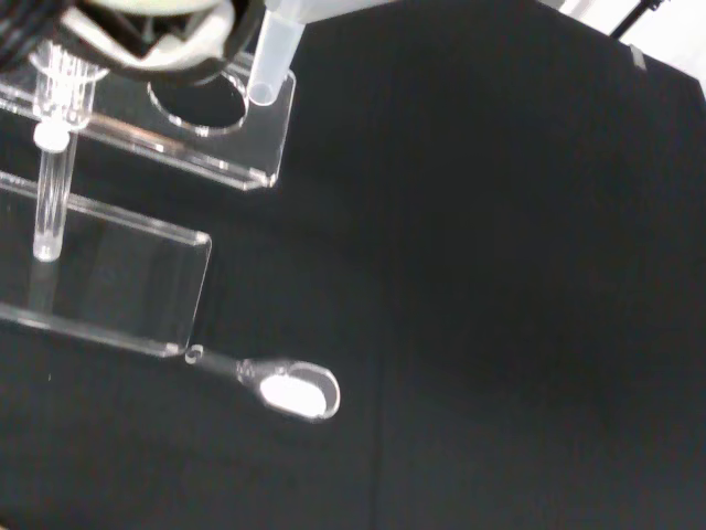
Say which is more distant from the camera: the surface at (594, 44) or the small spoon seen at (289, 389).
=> the surface at (594, 44)
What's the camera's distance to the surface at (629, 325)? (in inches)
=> 25.6 inches
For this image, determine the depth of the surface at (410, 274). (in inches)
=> 22.2 inches
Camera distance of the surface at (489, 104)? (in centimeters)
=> 72.7 centimeters
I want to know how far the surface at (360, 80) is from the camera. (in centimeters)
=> 65.6 centimeters
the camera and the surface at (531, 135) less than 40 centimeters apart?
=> no
